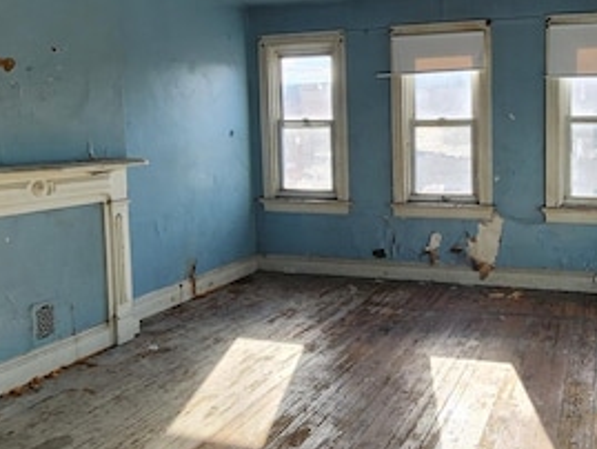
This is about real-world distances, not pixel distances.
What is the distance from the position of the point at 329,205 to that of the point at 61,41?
99.8 inches

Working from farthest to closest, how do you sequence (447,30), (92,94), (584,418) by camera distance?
1. (447,30)
2. (92,94)
3. (584,418)

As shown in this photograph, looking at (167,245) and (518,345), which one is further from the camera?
(167,245)

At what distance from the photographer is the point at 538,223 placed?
448 cm

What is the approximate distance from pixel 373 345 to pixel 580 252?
1928mm

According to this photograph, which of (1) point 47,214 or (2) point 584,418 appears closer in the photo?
(2) point 584,418

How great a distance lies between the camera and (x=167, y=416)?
305 cm

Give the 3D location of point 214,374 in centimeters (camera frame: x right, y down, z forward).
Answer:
(-41, 79, 348)

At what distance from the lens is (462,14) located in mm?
4470

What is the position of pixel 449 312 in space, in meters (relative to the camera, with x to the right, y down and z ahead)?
(1.12, 0.62, 4.20)

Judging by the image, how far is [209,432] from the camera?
285 cm

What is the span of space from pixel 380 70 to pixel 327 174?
1.08 metres

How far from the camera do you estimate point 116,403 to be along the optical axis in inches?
128

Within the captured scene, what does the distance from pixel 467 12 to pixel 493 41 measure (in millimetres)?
326

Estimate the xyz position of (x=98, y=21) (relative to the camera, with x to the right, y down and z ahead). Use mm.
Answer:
(-1175, -1267, 3783)

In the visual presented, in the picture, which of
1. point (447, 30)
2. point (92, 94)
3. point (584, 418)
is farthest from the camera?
point (447, 30)

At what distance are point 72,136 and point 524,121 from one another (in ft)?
10.4

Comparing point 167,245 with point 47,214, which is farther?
point 167,245

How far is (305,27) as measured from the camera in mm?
5145

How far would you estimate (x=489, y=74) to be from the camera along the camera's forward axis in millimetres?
4424

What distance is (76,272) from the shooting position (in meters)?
3.80

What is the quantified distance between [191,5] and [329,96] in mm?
1351

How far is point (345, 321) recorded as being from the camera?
4.20 meters
